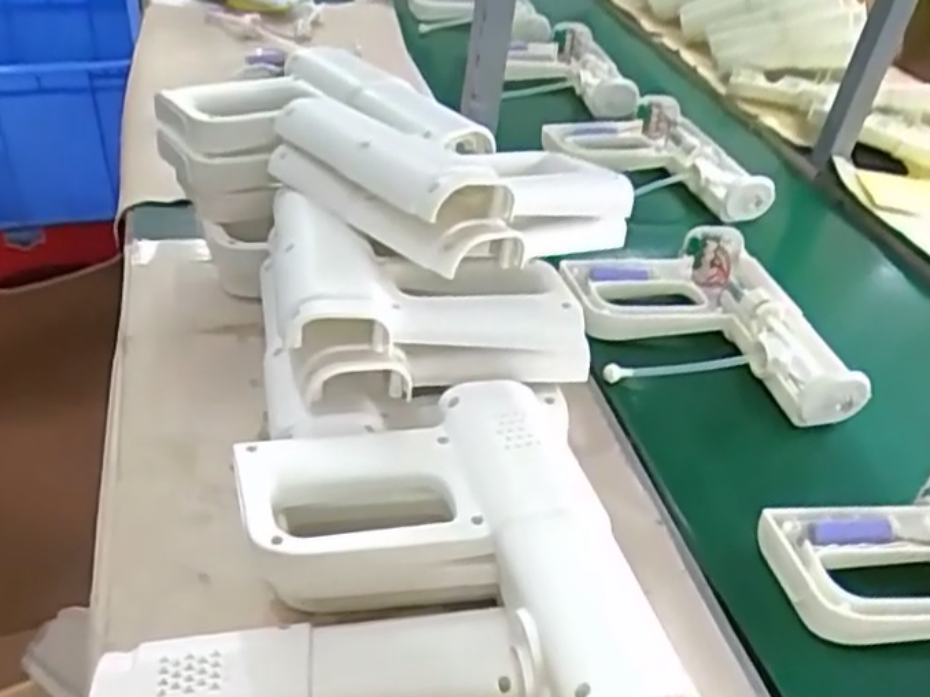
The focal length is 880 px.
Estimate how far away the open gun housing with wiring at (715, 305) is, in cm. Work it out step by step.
Edges: (563, 260), (872, 394)
Real span ≈ 27.3 cm
Span in pixels = √((872 − 563)² + (394 − 260)²) = 337 px
Distance from the camera = focal length × real span ÷ span in pixels = 880 × 27.3 ÷ 337 = 71.3 cm
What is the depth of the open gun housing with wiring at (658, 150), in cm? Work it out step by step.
Edges: (545, 125), (764, 214)
Real span ≈ 25.6 cm
Span in pixels = √((764 − 545)² + (214 − 125)²) = 236 px
Distance from the camera = focal length × real span ÷ span in pixels = 880 × 25.6 ÷ 236 = 95.5 cm
